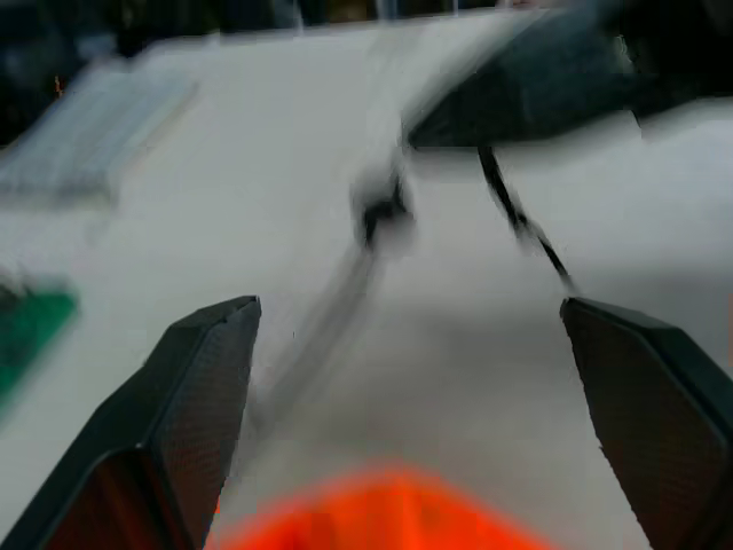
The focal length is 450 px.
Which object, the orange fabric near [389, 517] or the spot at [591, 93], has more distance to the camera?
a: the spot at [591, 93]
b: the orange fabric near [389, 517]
b
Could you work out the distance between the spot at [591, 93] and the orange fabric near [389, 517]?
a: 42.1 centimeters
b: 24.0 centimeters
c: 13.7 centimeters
c
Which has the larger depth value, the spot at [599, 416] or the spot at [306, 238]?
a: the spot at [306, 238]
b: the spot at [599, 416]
a
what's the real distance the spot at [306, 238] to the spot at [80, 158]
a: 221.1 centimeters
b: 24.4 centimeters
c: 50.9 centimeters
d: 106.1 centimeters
b
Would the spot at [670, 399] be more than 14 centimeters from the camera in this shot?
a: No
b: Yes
a
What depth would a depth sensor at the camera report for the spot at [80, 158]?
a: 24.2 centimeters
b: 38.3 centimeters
b
